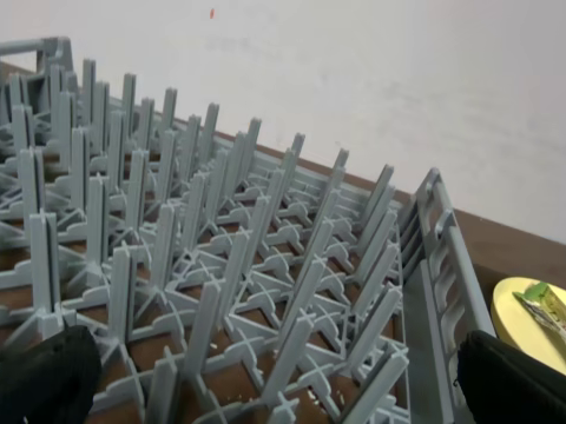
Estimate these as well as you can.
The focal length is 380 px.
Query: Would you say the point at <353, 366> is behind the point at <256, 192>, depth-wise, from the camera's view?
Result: No
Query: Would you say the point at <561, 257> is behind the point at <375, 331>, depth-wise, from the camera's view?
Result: Yes
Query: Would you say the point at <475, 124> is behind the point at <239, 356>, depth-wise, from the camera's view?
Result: Yes
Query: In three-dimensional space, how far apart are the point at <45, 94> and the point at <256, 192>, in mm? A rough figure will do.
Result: 254 mm
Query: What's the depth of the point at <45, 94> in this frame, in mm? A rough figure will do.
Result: 411 mm
